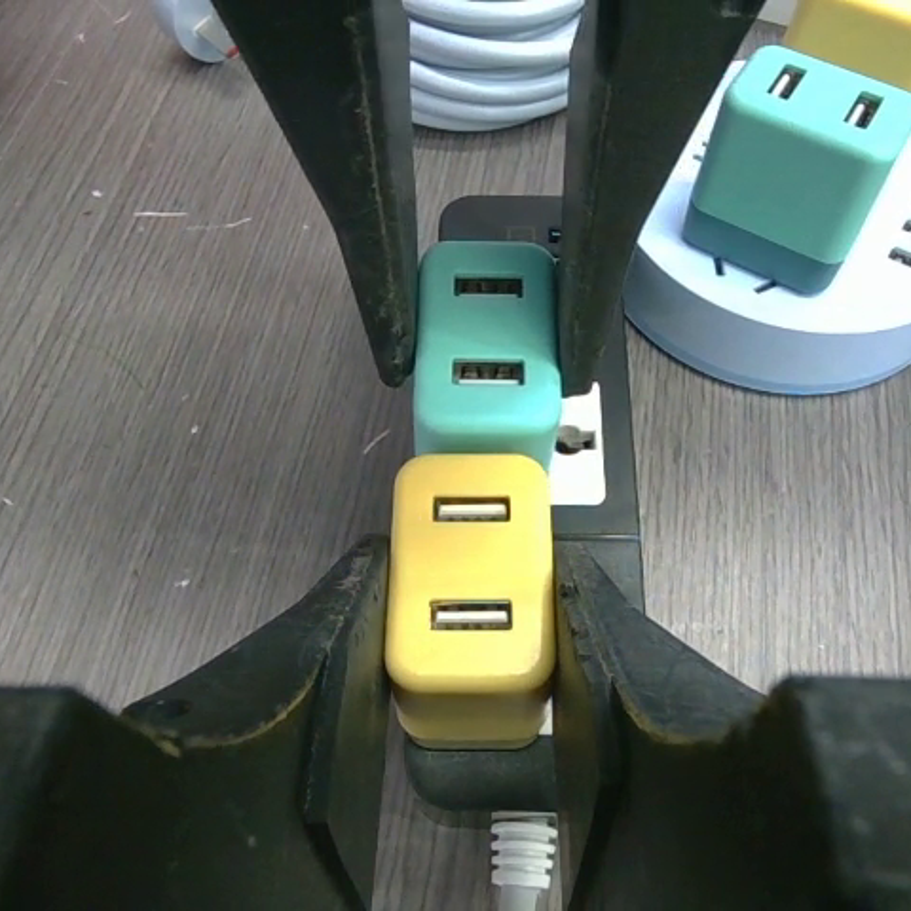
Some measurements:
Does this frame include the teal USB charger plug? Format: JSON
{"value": true}
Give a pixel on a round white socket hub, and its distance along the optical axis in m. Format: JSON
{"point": [853, 314], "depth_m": 0.209}
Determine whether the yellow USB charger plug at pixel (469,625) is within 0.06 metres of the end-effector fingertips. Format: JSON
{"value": true}
